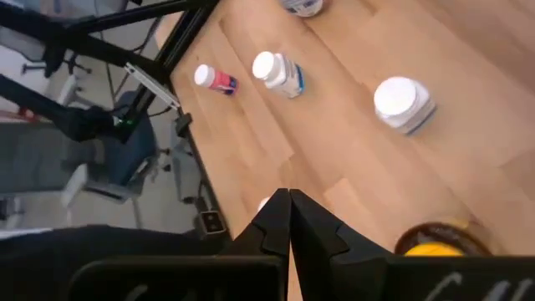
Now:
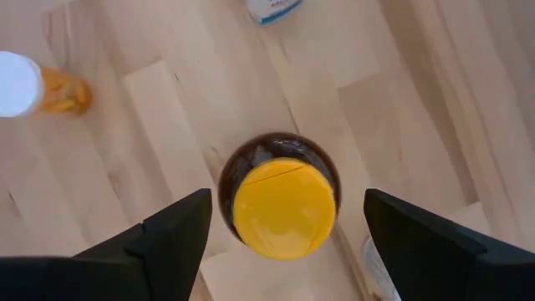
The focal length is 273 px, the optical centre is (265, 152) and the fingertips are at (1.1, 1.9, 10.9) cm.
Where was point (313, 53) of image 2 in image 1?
[462, 143]
